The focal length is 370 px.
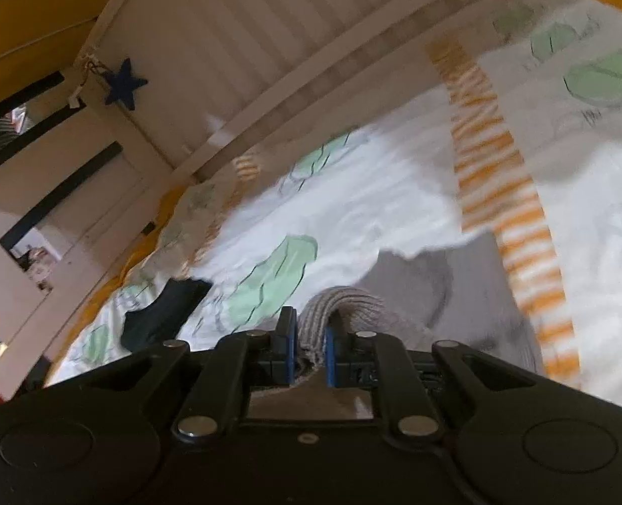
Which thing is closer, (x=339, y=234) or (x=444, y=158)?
(x=444, y=158)

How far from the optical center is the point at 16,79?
0.986m

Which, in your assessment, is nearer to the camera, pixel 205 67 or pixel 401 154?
pixel 401 154

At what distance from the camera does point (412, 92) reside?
0.827m

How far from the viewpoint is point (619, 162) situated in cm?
26.2

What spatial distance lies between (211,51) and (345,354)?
141.8 cm

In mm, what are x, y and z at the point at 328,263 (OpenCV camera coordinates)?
(26, 16, 559)

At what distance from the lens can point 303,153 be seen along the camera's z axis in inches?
42.53

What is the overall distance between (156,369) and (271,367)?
1.24 inches

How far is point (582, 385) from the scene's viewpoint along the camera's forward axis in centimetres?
17.9

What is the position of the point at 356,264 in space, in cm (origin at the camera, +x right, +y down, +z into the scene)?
(6.2, 1.6, 50.3)

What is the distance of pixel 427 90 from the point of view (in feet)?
2.541

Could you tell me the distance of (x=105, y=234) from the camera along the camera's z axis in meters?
1.299

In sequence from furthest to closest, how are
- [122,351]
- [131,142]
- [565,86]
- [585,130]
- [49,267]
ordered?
[131,142] > [49,267] > [122,351] > [565,86] > [585,130]

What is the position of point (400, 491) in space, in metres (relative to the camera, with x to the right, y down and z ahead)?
(0.013, 0.035, 0.045)

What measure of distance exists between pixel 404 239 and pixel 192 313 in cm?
51.9

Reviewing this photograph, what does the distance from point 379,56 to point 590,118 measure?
2.908 feet

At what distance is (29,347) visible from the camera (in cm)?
93.3

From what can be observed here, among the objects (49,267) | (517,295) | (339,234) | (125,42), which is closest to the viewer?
(517,295)

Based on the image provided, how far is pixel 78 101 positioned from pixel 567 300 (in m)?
1.759

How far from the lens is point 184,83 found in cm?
133.9

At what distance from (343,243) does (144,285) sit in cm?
75.1

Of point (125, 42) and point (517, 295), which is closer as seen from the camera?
point (517, 295)
